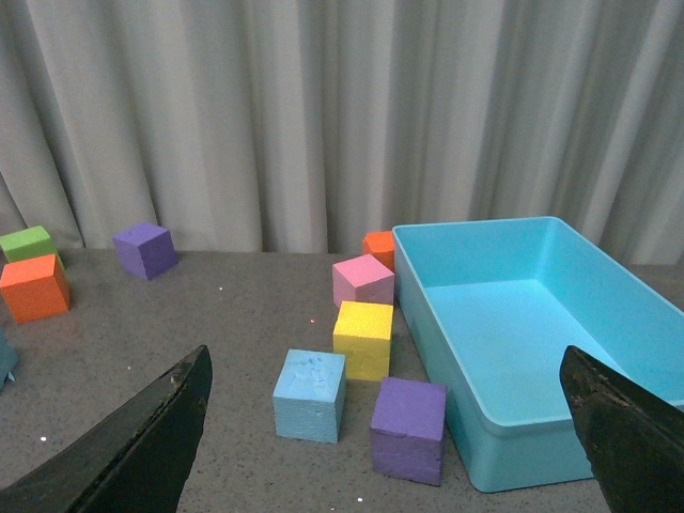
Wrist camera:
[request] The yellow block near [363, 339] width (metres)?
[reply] approximately 0.061 meters
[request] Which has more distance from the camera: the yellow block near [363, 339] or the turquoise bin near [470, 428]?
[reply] the yellow block
